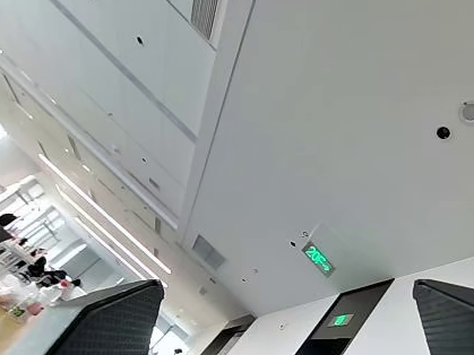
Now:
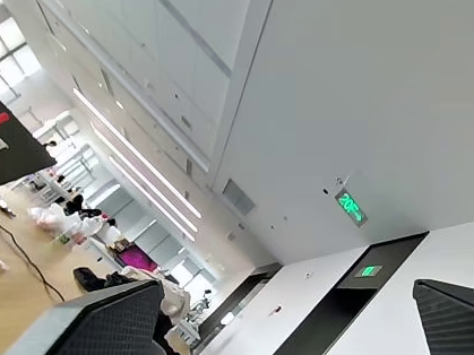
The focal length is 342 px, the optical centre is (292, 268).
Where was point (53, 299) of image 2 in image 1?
out of view
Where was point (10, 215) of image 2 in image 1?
out of view
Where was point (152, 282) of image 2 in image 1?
on the gripper
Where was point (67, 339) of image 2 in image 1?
on the gripper
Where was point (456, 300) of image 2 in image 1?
on the gripper
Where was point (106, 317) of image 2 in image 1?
on the gripper
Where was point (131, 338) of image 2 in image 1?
on the gripper
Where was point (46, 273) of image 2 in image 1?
out of view
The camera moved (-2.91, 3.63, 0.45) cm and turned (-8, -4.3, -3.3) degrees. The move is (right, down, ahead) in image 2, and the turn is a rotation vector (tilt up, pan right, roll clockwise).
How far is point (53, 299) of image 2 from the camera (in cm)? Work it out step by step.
Same point in image 1: out of view, so can't triangulate
Depth ≈ 74.7 cm
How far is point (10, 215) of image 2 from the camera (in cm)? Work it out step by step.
Same point in image 1: out of view, so can't triangulate
Depth ≈ 107.0 cm
